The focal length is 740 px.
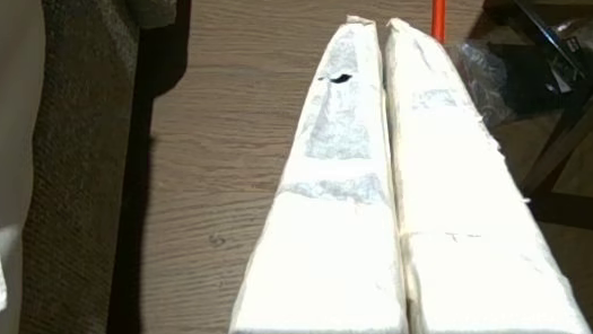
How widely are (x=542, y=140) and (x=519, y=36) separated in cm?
12.2

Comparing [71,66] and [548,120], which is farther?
[548,120]

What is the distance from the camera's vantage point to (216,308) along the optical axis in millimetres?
730

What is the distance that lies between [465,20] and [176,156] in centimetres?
35.8

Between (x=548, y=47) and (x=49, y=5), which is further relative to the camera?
(x=548, y=47)

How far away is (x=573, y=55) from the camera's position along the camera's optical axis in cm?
75.4

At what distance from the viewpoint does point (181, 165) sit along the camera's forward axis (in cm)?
77.4

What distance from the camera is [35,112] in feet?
1.573

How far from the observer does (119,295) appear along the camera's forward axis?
73.8cm

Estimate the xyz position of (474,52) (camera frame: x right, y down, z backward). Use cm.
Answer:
(19.6, -12.7, -79.3)

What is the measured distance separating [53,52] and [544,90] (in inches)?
20.11

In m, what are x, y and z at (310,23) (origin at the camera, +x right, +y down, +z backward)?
(0.015, -0.165, -0.822)

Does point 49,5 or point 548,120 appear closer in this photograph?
point 49,5

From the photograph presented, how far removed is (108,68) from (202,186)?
0.188m

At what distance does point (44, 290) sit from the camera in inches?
18.94

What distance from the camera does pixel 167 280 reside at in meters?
0.740

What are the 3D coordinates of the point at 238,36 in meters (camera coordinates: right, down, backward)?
(-0.065, -0.148, -0.817)

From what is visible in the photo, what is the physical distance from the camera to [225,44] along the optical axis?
32.06 inches

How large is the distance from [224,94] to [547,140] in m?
0.349

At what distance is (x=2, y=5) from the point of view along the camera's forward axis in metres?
0.428

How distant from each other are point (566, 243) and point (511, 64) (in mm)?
196
